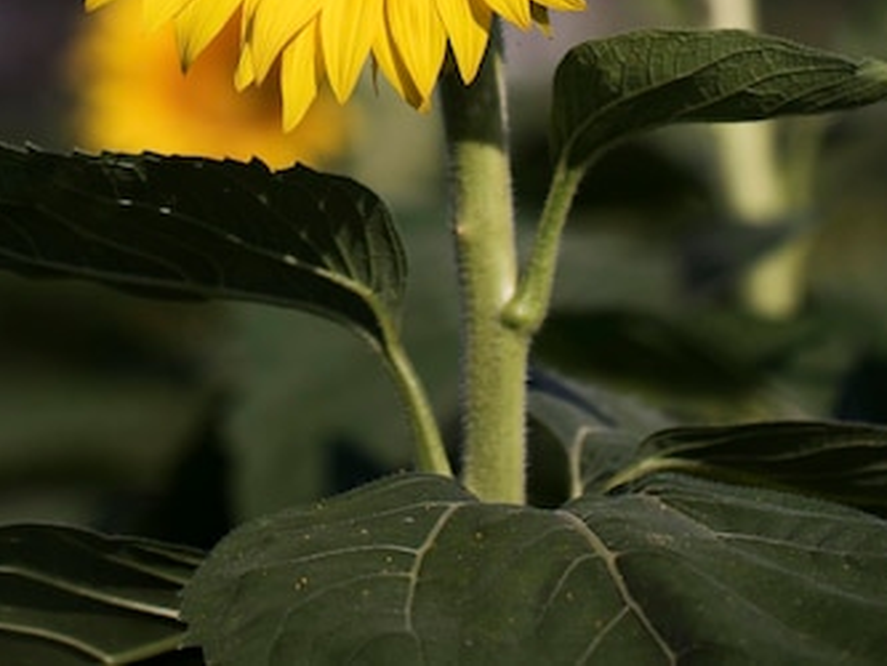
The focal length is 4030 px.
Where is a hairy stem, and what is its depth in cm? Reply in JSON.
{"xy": [488, 283], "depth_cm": 89.4}
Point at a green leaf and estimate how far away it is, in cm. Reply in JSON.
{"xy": [142, 225], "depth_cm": 88.4}
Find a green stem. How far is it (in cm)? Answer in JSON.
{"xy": [736, 9], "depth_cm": 137.0}
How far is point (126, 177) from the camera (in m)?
0.866
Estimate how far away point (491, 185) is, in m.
0.893
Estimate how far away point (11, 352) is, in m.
1.715
